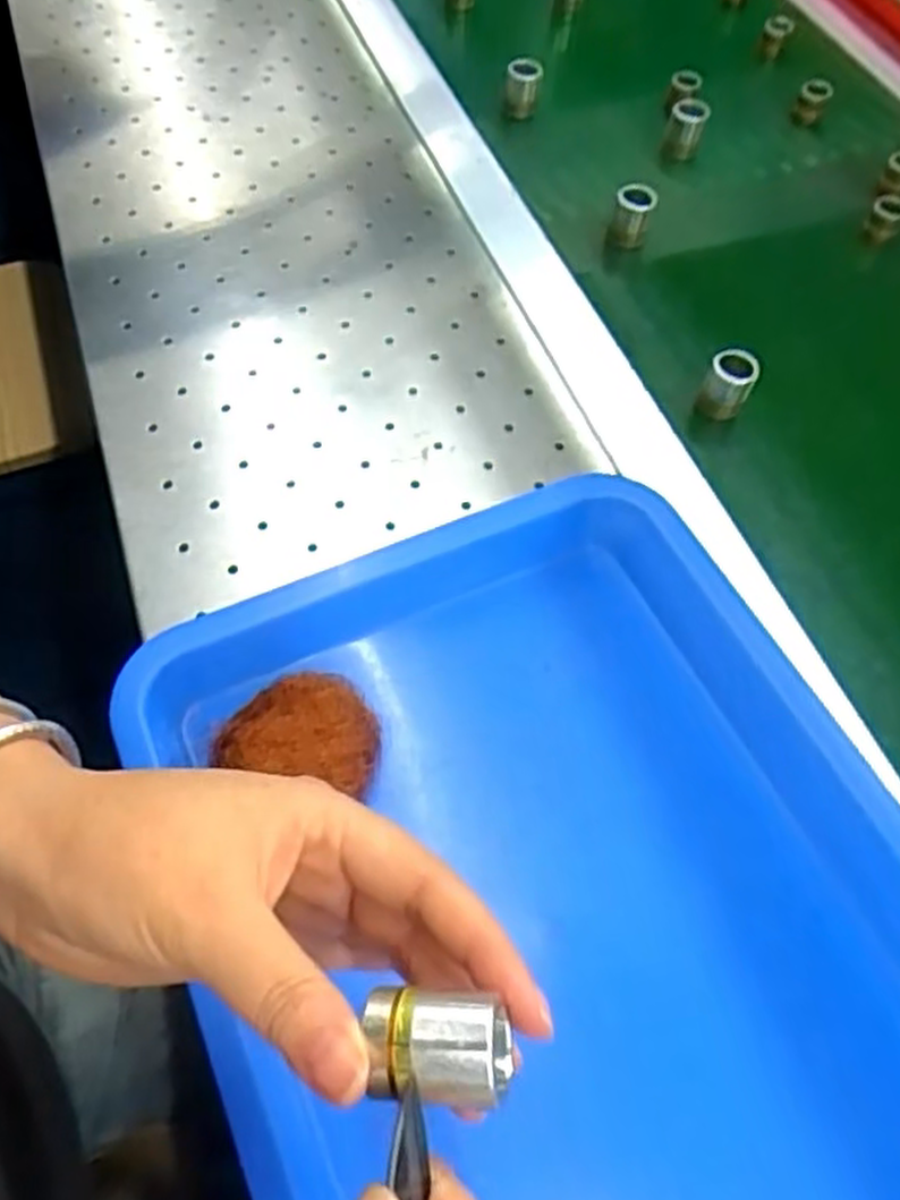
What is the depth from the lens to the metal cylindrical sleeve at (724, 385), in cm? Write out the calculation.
Edge pixels: (743, 349), (712, 422)
Physical span across the view ~ 4.1 cm
Apparent span = sqrt((743 - 712)**2 + (422 - 349)**2) = 79 px
Focal length ~ 900 px
Depth = focal length * physical span / apparent span = 900 * 4.1 / 79 = 46.7 cm
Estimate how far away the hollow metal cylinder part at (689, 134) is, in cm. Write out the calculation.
Edge pixels: (697, 97), (671, 162)
Physical span across the view ~ 4.5 cm
Apparent span = sqrt((697 - 671)**2 + (162 - 97)**2) = 70 px
Depth = focal length * physical span / apparent span = 900 * 4.5 / 70 = 57.9 cm
